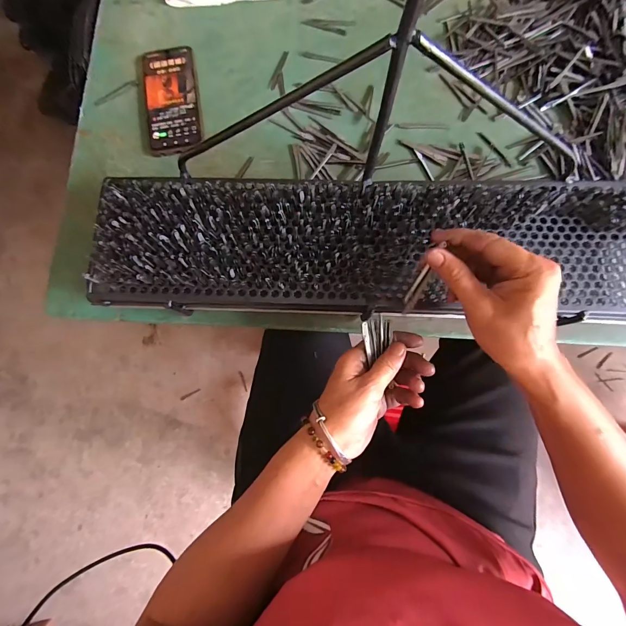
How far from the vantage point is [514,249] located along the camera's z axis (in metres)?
0.23

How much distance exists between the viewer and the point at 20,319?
39.91 inches

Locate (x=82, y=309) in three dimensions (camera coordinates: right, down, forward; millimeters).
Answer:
(-296, -5, 409)

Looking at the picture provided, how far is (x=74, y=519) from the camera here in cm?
98.1

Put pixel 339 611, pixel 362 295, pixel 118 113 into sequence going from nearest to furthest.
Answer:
pixel 339 611 < pixel 362 295 < pixel 118 113

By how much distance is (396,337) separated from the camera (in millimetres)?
311

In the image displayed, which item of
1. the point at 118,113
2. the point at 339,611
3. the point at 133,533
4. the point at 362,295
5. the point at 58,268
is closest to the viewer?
the point at 339,611

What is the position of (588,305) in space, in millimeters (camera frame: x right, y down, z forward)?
(278, -7, 320)

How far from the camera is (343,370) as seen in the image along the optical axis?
28.7 centimetres

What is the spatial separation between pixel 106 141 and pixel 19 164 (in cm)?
133.9

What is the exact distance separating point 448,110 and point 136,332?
1.01 metres

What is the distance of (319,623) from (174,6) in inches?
29.62

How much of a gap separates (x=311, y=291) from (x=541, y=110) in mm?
410

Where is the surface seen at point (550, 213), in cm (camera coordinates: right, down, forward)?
(25.3, -10.6, 33.9)

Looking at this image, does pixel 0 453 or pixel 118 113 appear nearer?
pixel 118 113

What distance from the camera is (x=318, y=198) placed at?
33.2 centimetres

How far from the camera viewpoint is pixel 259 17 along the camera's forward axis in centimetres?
48.4

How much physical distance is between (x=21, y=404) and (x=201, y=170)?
1087 mm

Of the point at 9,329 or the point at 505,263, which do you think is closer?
the point at 505,263

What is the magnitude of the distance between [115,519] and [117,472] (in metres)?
0.13

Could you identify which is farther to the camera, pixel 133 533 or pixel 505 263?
pixel 133 533

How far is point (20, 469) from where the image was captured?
38.67 inches

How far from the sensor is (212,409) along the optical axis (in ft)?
3.24
